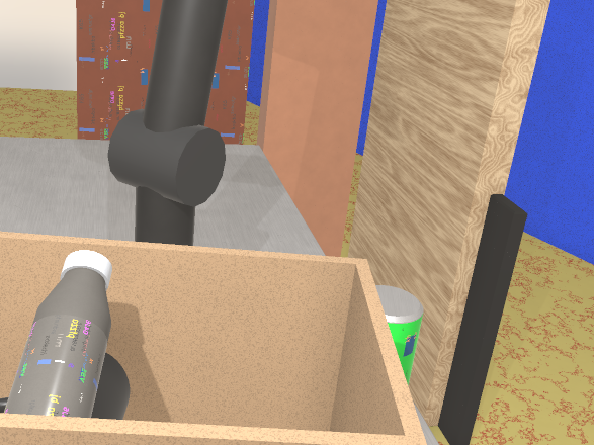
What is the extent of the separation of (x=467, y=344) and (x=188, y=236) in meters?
1.15

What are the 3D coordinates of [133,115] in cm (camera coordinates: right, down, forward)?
(-17.0, -11.1, 74.8)

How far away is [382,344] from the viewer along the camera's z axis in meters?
0.42

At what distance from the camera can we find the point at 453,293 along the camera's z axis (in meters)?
1.74

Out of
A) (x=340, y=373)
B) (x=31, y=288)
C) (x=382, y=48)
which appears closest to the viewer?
(x=31, y=288)

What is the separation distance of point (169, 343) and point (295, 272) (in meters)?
0.11

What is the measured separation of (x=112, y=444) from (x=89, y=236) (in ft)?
2.35

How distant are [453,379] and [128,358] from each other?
142.1 cm

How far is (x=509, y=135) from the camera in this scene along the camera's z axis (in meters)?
1.60

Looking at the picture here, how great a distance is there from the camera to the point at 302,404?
555 millimetres

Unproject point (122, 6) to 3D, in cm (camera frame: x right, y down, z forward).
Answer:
(-42.4, -52.6, 175.8)

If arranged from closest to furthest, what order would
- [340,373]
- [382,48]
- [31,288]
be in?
1. [31,288]
2. [340,373]
3. [382,48]

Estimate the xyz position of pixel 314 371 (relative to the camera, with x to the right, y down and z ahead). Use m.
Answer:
(0.013, 0.112, 0.544)

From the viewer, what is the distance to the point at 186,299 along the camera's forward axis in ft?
1.69

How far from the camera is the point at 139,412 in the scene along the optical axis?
0.55m

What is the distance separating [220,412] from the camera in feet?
1.82

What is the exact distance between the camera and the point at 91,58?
1.79m

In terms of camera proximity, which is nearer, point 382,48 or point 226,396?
point 226,396

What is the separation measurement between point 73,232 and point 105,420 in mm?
724

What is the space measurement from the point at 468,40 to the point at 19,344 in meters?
1.39

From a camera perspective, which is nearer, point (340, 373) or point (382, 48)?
point (340, 373)

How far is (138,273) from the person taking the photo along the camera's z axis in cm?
50.4
